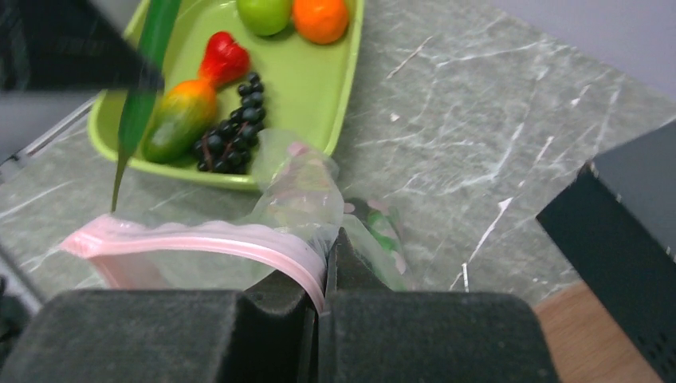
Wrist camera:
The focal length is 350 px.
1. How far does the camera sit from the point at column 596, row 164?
11.4 centimetres.
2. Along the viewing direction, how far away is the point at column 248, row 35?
51.4 centimetres.
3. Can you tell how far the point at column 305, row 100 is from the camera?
47.0 centimetres.
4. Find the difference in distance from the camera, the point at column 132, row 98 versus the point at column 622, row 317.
8.6 centimetres.
